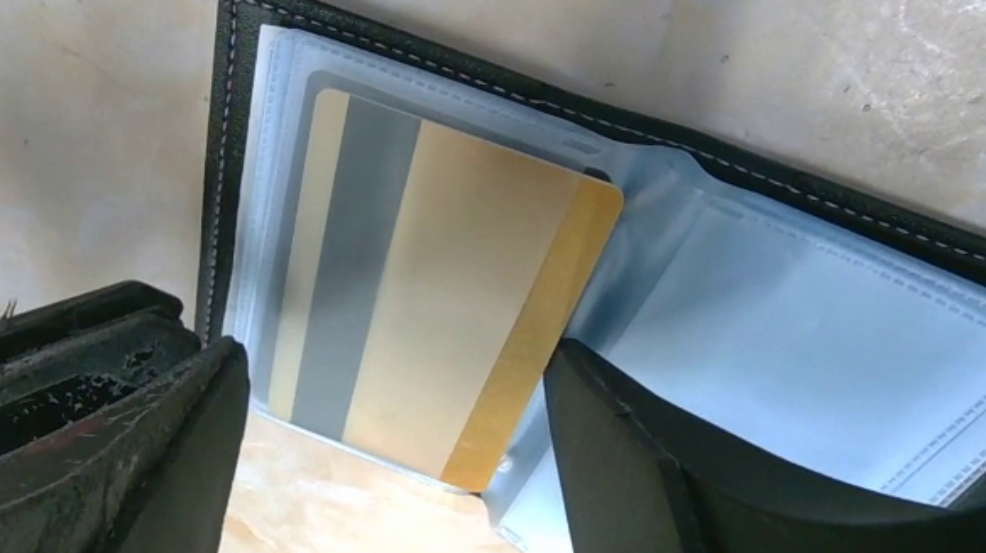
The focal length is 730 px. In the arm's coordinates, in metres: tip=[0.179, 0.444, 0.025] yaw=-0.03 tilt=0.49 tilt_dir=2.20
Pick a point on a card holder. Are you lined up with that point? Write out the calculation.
Card holder: pixel (868, 337)
Going straight down, the gripper lands at: (399, 347)
Error right in the image ~ 0.080 m
Error up in the image ~ 0.021 m
Image right, in the arm's axes = (cos(yaw), sin(yaw)) = (cos(-0.03), sin(-0.03)) = (1.000, -0.030)
Image up, in the arm's axes = (-sin(yaw), cos(yaw)) = (0.030, 1.000)
Move = error right * image right + error up * image up = 0.080 * (1.000, -0.030) + 0.021 * (0.030, 1.000) = (0.081, 0.019) m
Target = tip + move = (0.179, 0.444) + (0.081, 0.019) = (0.260, 0.463) m
Distance to move = sqrt(0.081**2 + 0.019**2) = 0.083 m
Lined up (within 0.02 m)? 0.083 >= 0.02, so no
